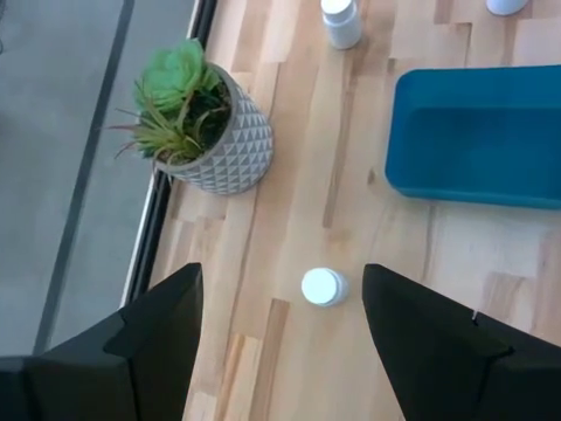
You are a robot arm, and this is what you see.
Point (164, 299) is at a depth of 3.0 in.
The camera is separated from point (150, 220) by 21.3 in.
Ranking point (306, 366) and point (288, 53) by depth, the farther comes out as point (288, 53).
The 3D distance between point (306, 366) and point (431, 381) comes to 15.5 in.
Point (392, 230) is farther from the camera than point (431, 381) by 14.5 in.
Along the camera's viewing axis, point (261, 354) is 18.1 in out.
